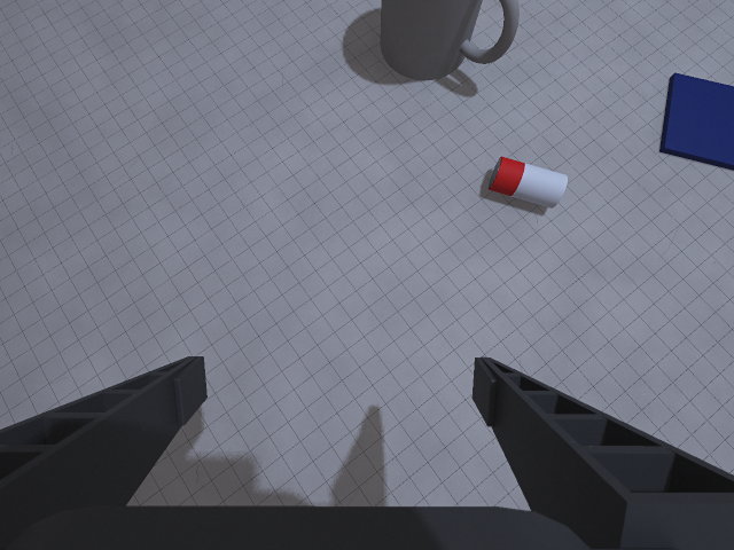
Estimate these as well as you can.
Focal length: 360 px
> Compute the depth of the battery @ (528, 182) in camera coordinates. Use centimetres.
26.5 cm.
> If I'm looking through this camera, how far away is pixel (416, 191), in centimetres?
29.1 cm.
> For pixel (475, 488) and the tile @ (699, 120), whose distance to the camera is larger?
The tile @ (699, 120).
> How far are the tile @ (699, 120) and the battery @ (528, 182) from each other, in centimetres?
16.7 cm.
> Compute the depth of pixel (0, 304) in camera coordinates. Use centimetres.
27.4 cm.
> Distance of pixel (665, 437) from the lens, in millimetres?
246 mm.
